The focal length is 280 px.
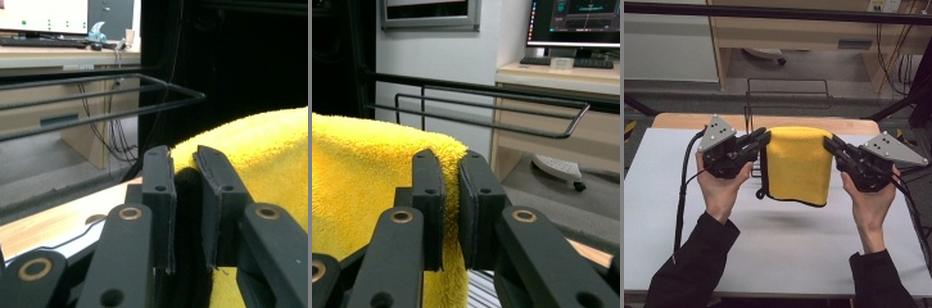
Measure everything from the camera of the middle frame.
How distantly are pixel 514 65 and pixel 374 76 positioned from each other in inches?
30.04

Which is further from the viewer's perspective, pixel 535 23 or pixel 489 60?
pixel 535 23

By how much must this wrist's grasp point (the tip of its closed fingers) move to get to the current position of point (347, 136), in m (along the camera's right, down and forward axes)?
(-0.055, -0.016, 0.033)

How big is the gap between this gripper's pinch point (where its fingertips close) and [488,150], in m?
1.528

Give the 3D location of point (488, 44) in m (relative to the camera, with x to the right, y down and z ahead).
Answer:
(0.107, -0.546, 1.420)

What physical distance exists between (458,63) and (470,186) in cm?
152.1

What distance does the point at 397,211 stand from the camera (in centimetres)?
7.0

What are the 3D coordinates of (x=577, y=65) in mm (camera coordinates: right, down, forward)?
(547, -448, 1501)

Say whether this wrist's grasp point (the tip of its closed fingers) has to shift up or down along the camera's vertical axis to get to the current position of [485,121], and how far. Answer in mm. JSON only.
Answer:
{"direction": "up", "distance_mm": 188}

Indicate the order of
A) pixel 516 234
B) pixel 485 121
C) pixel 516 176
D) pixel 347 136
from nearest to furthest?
pixel 516 234 < pixel 347 136 < pixel 485 121 < pixel 516 176

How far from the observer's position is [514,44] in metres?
1.597

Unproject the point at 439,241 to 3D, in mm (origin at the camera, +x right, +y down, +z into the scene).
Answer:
(-7, 25, 78)

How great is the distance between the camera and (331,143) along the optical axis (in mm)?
150

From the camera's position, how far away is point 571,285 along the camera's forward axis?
5.2 cm

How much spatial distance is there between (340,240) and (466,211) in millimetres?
106

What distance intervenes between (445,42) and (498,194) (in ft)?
5.155

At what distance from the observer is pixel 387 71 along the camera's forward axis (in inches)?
69.43

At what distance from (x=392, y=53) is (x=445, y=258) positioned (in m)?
1.798

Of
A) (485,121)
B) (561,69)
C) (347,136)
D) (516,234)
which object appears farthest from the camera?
(485,121)

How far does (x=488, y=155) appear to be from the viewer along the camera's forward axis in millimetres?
1649

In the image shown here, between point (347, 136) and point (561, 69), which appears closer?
point (347, 136)

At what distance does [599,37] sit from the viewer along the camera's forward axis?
5.173 ft

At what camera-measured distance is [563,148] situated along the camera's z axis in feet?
4.843

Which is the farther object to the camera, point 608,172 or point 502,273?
point 608,172

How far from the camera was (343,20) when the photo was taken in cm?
139.1

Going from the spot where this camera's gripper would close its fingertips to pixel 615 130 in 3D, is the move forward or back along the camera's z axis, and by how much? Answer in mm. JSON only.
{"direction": "forward", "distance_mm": 1229}

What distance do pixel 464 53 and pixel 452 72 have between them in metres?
0.123
